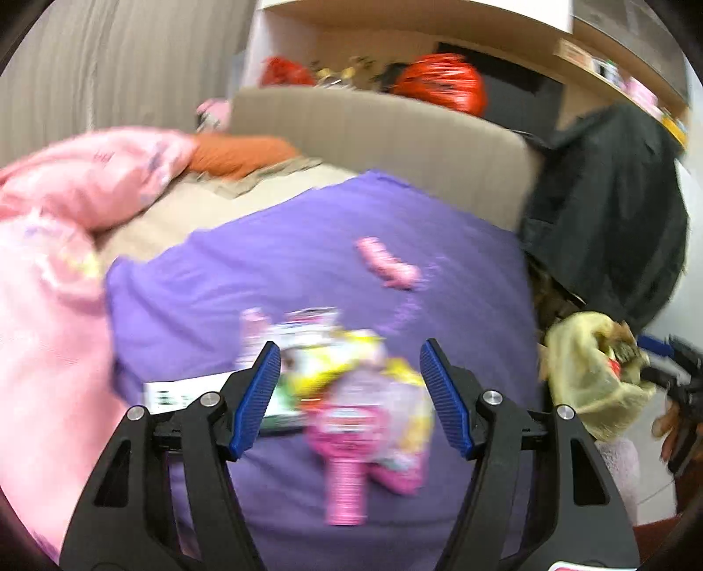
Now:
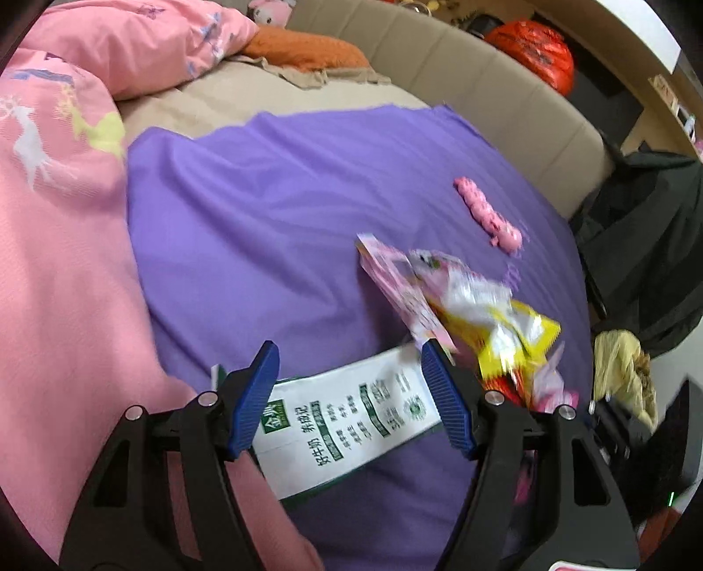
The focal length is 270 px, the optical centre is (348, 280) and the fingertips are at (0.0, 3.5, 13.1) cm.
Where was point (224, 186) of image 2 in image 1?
[165, 293]
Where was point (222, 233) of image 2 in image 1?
[163, 321]
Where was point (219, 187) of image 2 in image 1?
[162, 294]
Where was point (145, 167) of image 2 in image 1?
[118, 285]
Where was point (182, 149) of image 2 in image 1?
[139, 270]
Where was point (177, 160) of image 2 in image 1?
[136, 278]
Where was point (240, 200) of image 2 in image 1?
[174, 300]
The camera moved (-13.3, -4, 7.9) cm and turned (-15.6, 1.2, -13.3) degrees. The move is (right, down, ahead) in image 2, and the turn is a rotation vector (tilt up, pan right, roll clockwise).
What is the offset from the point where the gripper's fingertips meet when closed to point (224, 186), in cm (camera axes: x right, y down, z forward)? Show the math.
Same point in image 1: (165, 293)
Lens distortion: too large to triangulate
Depth by eye ≈ 19.8 cm
Right of the camera ≈ -10.3 cm
Down from the camera ≈ -7.8 cm
Offset = (right, down, depth) - fingertips = (-10.3, -7.8, 19.8) - (0.0, 3.5, 13.1) = (-10.3, -11.3, 6.7) cm
Would closing now pinch that exact spot? no
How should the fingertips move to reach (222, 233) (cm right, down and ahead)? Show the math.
Same point in image 1: (163, 321)
Lens distortion: too large to triangulate
Depth by eye ≈ 18.1 cm
Right of the camera ≈ -9.2 cm
Down from the camera ≈ -3.5 cm
Offset = (right, down, depth) - fingertips = (-9.2, -3.5, 18.1) - (0.0, 3.5, 13.1) = (-9.2, -7.0, 5.0) cm
Would closing now pinch that exact spot? no
